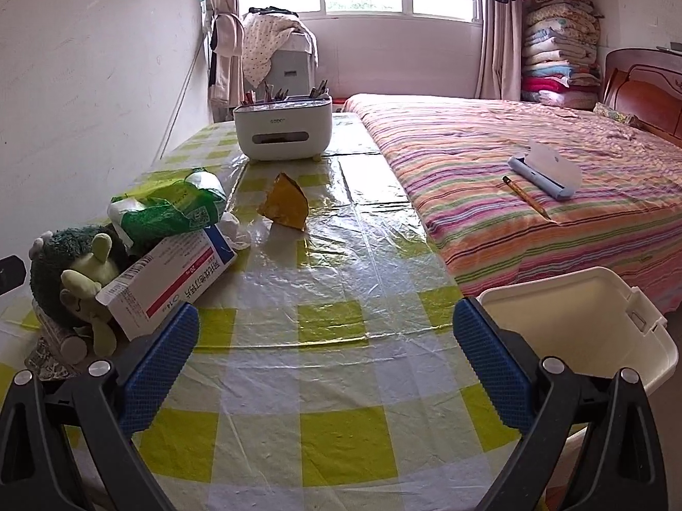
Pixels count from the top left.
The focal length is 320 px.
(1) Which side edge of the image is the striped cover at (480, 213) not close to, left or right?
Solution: Left
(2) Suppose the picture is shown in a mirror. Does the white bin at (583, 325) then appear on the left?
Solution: Yes
